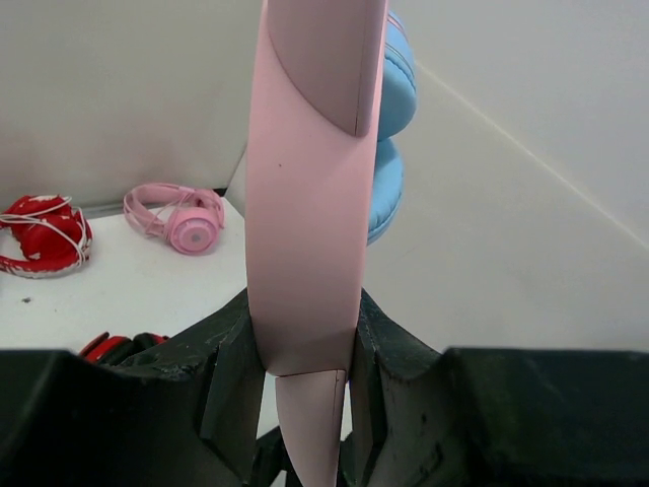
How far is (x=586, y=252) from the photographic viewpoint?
61.7cm

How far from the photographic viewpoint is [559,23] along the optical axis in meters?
0.570

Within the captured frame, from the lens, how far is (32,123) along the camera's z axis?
61.5 cm

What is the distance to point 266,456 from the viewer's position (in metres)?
0.411

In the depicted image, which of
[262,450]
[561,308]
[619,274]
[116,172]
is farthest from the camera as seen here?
[116,172]

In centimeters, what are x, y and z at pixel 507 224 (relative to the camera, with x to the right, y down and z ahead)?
(31.4, -3.9, 68.1)

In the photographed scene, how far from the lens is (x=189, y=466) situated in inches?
2.54

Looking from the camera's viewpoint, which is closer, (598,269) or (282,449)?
(282,449)

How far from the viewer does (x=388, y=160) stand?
22.8cm

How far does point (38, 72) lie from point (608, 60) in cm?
80.7

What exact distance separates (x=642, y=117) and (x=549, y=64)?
146 mm

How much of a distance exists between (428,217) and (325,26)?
2.344 ft

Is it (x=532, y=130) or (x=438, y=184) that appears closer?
(x=532, y=130)

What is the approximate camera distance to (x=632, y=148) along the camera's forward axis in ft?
1.809

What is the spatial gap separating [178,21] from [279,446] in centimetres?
65.6

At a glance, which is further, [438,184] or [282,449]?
[438,184]

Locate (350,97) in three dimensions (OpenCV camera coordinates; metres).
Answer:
(0.006, -0.032, 0.085)

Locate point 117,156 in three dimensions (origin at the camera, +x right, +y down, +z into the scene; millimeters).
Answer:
(-406, -177, 774)

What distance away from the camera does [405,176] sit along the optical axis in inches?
30.56

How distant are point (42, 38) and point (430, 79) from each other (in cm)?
59.8

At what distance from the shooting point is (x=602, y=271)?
2.001 ft

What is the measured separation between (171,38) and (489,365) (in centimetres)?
77.4

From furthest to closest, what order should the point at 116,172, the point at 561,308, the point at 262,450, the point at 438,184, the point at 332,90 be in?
1. the point at 116,172
2. the point at 438,184
3. the point at 561,308
4. the point at 262,450
5. the point at 332,90
